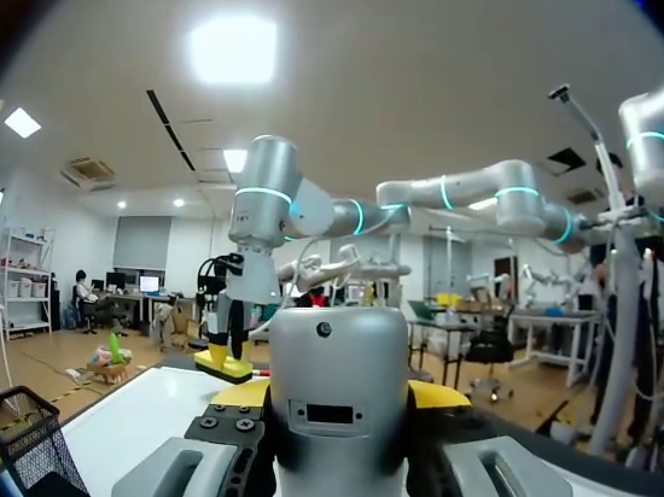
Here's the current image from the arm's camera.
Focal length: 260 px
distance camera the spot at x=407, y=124 91.0in.
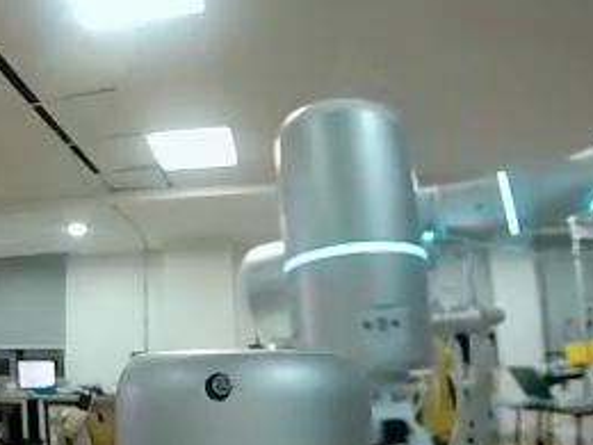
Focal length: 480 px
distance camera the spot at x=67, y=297 194.8in.
